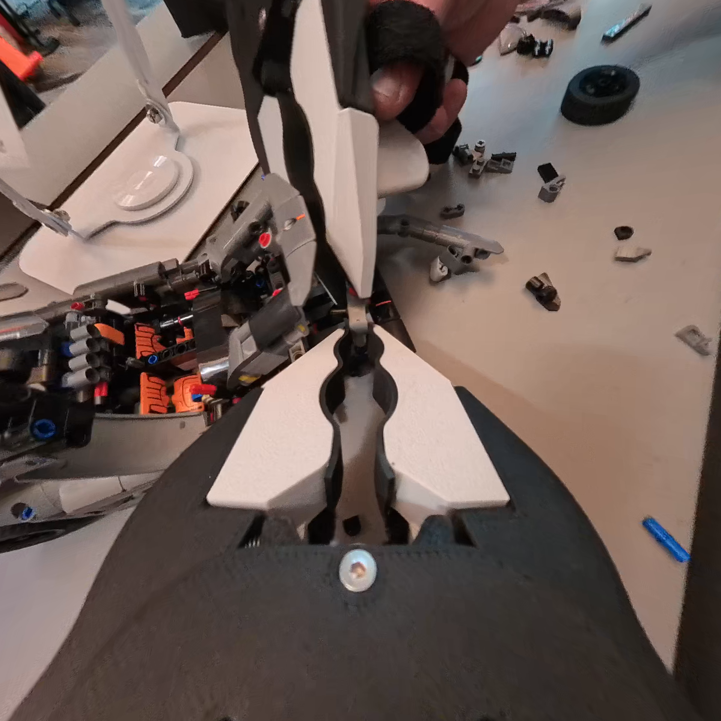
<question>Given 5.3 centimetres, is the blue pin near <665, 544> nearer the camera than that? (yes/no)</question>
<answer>No.</answer>
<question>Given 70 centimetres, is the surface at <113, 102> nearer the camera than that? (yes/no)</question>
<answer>Yes.</answer>
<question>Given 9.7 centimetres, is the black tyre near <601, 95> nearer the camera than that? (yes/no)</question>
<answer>No.</answer>
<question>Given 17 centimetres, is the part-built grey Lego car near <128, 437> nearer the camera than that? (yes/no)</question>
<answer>Yes.</answer>
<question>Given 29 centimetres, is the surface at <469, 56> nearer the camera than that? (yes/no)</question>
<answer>Yes.</answer>
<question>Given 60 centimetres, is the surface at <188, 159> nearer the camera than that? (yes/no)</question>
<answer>Yes.</answer>
